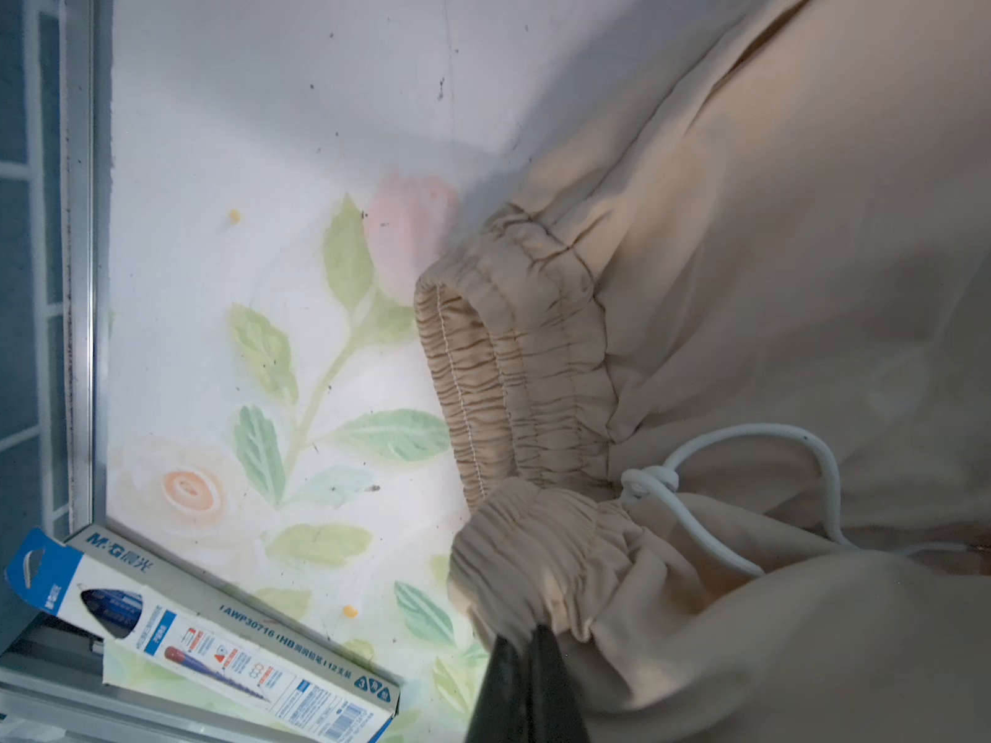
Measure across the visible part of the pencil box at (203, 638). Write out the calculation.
Real span ≈ 4.7 cm
Edge pixels: (183, 676), (227, 595)
Span in the image = √((227 − 183)² + (676 − 595)²) = 92 px
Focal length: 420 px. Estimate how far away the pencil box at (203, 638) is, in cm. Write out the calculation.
Depth = focal length × real span ÷ span in the image = 420 × 4.7 ÷ 92 = 21.5 cm
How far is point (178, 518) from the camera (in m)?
0.209
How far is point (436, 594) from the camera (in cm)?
22.6
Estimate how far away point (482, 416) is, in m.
0.158
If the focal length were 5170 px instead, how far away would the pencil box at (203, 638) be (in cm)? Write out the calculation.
Depth = focal length × real span ÷ span in the image = 5170 × 4.7 ÷ 92 = 264.1 cm
